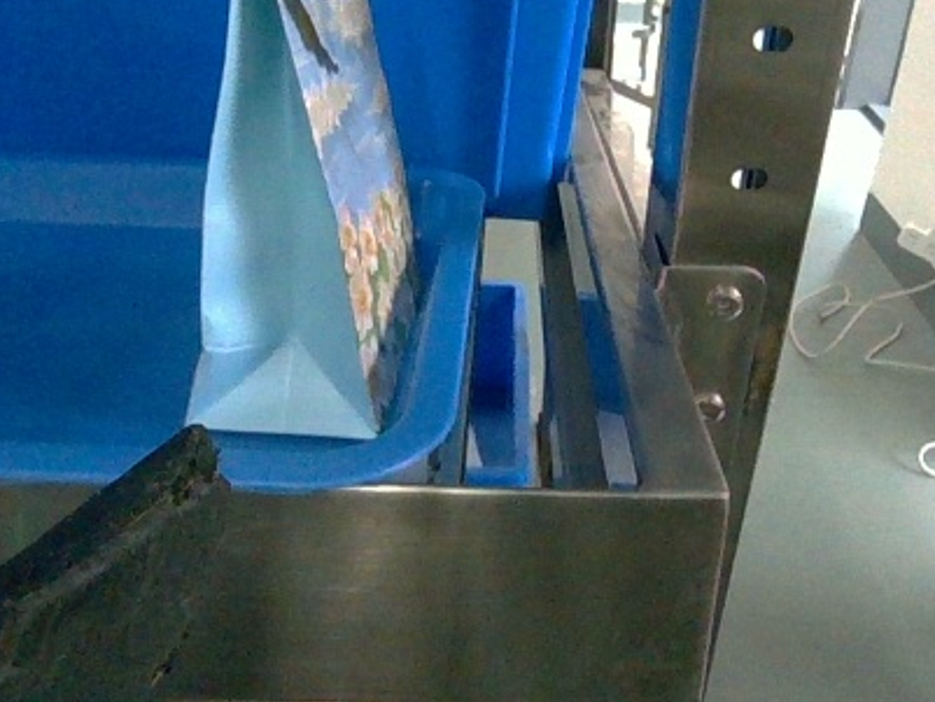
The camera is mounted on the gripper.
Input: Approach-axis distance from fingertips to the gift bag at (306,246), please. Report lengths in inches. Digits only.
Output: 6.1
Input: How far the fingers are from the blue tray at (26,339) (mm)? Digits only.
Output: 299
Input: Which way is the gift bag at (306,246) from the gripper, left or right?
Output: left
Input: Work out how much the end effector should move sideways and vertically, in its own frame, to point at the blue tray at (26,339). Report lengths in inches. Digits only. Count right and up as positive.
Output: [-7.5, -5.0]
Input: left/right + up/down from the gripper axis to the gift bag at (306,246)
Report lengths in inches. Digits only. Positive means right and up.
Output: [-2.9, -2.5]
